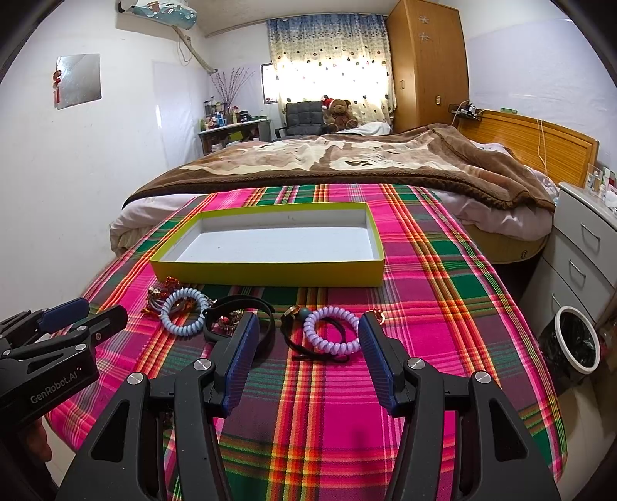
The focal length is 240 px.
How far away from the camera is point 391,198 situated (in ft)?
1.397

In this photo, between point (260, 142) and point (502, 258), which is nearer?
point (502, 258)

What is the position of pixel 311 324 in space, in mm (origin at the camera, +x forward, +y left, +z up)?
(189, -4, -53)

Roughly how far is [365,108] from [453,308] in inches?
108.07

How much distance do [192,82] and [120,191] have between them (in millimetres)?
1583

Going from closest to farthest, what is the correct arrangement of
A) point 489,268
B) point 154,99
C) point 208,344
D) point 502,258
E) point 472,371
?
1. point 472,371
2. point 208,344
3. point 489,268
4. point 502,258
5. point 154,99

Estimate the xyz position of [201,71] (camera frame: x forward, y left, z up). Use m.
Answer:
(1.950, 1.243, 2.222)

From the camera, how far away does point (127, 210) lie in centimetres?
68.1

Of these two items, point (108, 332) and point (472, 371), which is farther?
point (472, 371)

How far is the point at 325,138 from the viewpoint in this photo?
169.1cm

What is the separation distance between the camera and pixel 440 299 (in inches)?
8.33

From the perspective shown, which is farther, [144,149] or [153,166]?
[153,166]

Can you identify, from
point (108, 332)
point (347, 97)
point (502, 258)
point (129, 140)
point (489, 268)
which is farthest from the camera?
point (347, 97)

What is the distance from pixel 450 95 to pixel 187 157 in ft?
8.486

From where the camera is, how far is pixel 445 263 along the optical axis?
0.257 meters

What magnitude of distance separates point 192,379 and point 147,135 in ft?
6.985

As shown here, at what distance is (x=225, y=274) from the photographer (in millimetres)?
246

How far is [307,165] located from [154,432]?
0.994m

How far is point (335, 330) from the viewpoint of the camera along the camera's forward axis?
0.197 metres

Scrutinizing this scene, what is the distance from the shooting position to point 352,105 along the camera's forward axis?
2.249 meters

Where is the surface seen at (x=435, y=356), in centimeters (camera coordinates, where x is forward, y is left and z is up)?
(16.0, -10.5, -7.9)

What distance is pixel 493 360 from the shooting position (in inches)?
5.54

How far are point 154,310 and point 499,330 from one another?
35.3 cm
